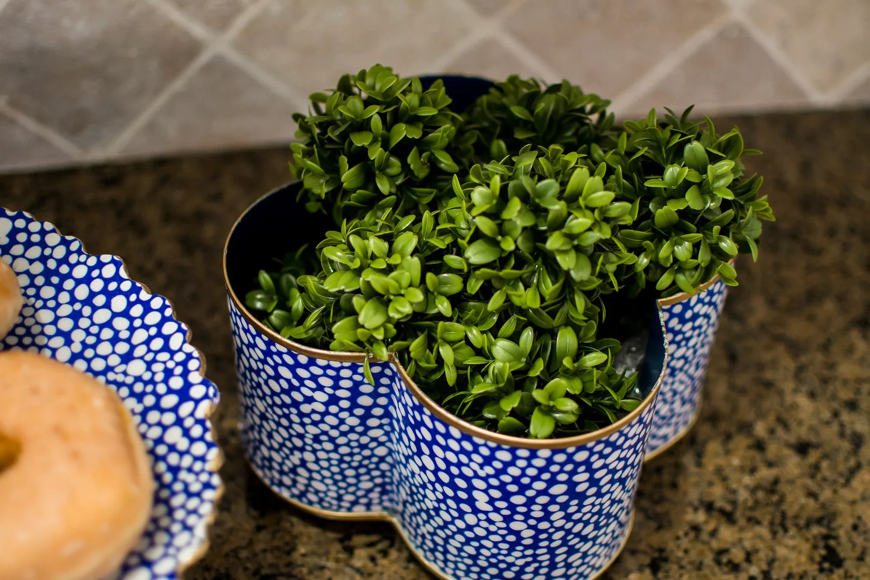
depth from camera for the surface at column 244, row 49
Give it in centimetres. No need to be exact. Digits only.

76

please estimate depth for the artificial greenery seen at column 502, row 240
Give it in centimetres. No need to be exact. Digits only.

51

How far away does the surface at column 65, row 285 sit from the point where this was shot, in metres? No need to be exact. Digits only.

0.54

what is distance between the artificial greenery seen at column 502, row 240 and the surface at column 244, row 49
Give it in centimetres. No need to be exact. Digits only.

32

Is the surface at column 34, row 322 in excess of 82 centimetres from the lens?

Nope

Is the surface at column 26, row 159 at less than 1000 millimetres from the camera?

Yep

